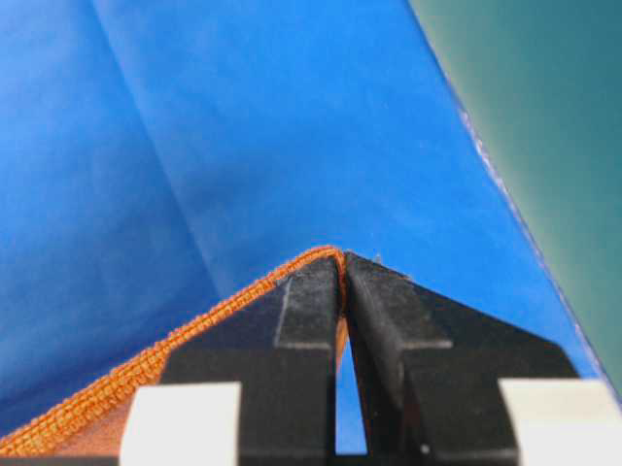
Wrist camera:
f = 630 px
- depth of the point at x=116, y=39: 13.2 inches
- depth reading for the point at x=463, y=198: 13.6 inches
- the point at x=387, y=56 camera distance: 14.2 inches
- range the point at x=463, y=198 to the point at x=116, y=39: 8.1 inches
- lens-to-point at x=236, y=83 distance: 13.4 inches
